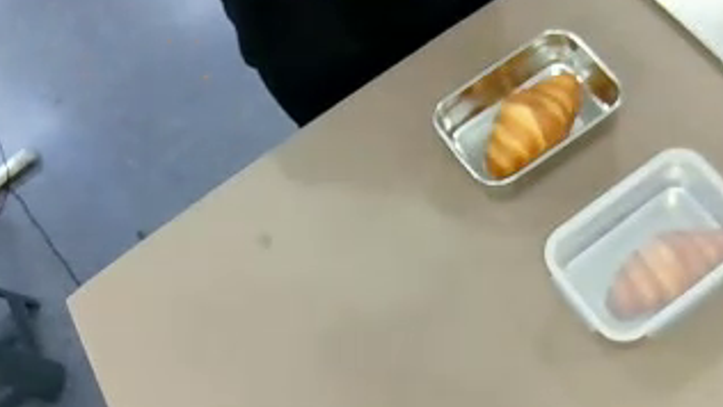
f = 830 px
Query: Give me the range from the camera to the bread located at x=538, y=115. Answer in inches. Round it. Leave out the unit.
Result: 33
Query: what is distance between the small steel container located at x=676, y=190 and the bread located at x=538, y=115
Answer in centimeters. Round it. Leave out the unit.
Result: 16
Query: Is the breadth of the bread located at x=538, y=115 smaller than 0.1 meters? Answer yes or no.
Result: yes
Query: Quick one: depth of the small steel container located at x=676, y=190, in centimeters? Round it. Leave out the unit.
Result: 80
